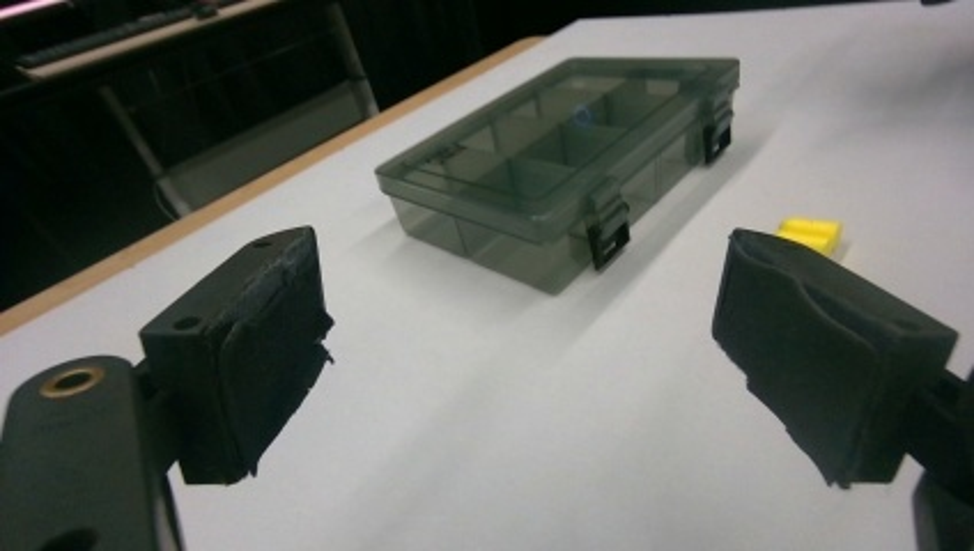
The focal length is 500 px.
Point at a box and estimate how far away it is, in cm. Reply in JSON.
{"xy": [522, 189], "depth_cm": 25.6}
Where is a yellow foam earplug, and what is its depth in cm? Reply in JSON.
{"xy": [816, 233], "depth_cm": 22.1}
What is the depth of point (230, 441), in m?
0.070
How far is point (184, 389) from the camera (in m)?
0.068
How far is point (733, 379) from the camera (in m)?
0.185
